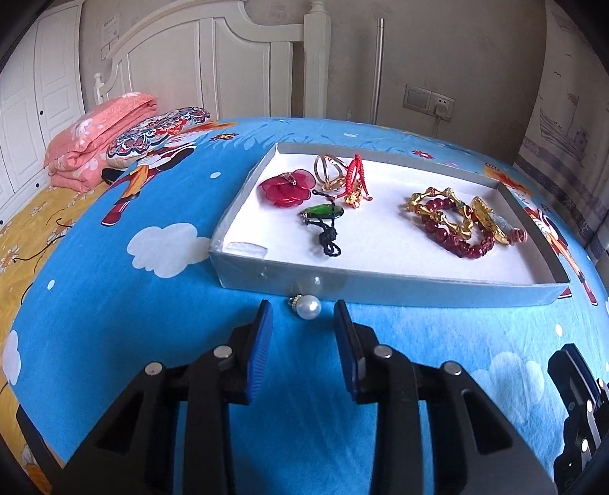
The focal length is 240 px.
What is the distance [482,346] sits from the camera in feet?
0.360

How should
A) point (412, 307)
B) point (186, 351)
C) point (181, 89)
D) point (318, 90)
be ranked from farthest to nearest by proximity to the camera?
point (181, 89) → point (318, 90) → point (412, 307) → point (186, 351)

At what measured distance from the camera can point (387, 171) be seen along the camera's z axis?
23.8 cm

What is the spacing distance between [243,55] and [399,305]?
92.2cm

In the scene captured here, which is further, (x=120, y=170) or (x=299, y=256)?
(x=120, y=170)

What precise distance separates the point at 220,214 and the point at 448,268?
19.3cm

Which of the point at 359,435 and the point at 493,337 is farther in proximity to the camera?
the point at 493,337

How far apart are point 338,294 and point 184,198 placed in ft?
0.611

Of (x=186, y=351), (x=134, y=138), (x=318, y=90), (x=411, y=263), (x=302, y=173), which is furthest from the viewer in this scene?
(x=318, y=90)

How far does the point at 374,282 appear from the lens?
0.118m

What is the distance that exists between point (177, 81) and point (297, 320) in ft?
3.727

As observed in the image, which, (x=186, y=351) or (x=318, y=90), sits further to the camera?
(x=318, y=90)

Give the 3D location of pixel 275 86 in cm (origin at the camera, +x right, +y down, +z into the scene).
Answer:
(-10.1, -56.7, 68.8)

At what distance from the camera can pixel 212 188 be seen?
0.755ft

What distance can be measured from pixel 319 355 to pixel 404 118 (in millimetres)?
815

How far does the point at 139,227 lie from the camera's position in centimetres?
18.6

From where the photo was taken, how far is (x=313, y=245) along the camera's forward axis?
169 mm

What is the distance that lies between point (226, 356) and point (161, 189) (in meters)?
0.242

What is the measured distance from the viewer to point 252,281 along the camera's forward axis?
0.131 meters

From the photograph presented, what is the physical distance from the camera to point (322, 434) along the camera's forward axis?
84mm

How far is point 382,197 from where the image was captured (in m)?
0.216

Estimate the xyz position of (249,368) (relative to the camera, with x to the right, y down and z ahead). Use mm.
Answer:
(-18, 39, 67)

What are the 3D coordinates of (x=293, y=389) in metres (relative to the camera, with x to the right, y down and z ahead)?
(-0.005, 0.069, 0.100)
